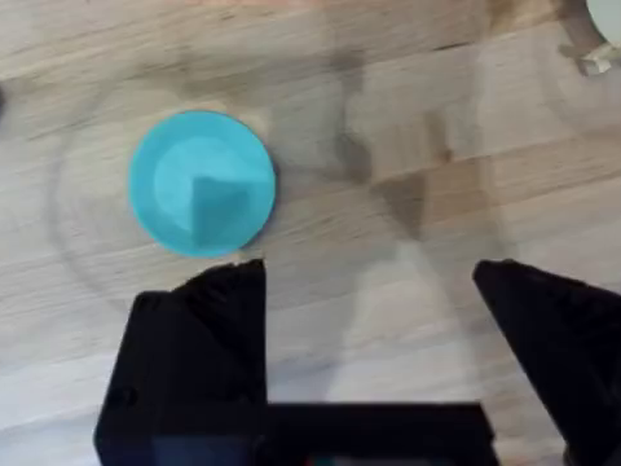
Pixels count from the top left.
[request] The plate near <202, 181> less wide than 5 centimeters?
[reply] no
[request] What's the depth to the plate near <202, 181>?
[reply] It's 373 millimeters away.
